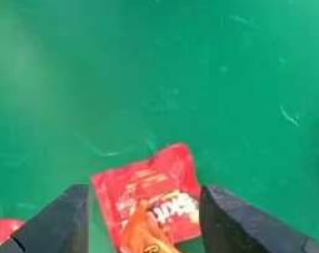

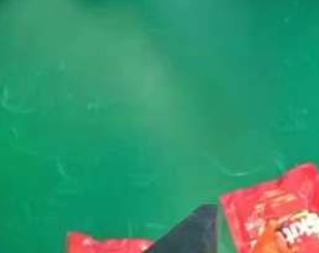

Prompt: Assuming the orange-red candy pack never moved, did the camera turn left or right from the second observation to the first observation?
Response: Right.

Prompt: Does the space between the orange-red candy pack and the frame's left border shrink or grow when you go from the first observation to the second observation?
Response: Grow.

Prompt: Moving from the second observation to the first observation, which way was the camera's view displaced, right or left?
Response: Right.

